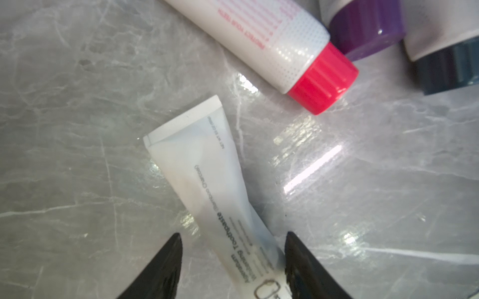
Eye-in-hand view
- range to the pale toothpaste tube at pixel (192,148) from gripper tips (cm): 5
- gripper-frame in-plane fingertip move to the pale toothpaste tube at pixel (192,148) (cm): left: 2, then up: 4
